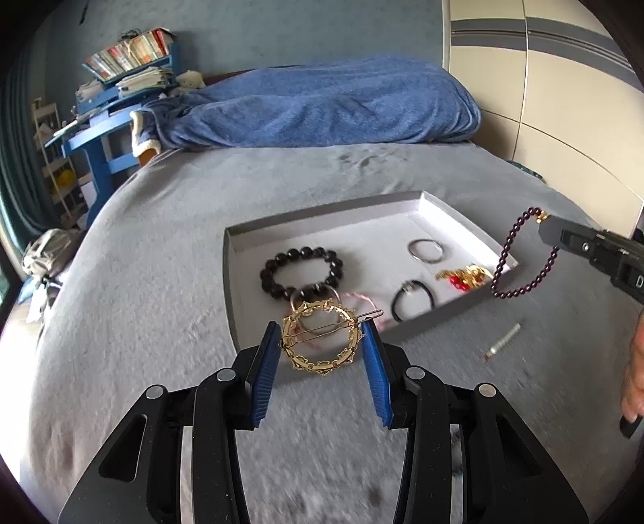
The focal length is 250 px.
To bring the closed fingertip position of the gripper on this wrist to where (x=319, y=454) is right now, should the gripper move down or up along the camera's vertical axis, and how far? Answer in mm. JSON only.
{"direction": "down", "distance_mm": 89}

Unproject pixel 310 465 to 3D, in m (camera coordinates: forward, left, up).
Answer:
(0.123, 0.008, -0.130)

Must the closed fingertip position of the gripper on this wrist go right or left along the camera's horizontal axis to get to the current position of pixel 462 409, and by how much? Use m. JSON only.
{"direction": "right", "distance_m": 0.046}

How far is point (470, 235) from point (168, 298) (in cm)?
37.4

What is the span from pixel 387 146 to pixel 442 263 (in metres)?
0.623

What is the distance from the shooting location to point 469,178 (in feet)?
1.709

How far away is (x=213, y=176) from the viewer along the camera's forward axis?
20.37 inches

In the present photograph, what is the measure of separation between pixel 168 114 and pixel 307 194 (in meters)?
0.756

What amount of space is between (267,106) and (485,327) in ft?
2.995

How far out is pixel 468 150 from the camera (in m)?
0.755

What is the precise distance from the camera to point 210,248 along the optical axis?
1.001 ft

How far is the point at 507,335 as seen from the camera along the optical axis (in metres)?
0.183

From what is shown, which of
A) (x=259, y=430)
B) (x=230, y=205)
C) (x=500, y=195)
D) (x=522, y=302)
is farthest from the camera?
(x=500, y=195)

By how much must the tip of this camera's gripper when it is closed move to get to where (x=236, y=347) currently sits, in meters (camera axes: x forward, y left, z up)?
(0.025, 0.058, -0.020)

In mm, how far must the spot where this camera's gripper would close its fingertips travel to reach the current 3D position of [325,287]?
99

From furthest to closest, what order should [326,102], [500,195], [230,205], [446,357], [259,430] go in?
[326,102] → [500,195] → [230,205] → [446,357] → [259,430]

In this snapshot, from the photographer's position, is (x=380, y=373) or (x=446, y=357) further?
(x=446, y=357)

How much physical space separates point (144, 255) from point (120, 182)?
1652 millimetres

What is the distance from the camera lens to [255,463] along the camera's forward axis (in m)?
0.122

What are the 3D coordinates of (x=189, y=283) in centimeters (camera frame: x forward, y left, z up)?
(25.4, 15.2, -1.9)

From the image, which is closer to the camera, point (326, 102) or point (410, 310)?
point (410, 310)

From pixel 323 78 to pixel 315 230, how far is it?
898 mm

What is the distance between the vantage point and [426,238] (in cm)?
30.8

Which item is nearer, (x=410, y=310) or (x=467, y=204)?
(x=410, y=310)

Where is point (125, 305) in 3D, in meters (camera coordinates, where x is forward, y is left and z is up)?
(0.220, 0.229, -0.045)

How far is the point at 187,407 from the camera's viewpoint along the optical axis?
65 millimetres

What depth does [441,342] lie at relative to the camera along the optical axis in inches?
7.56
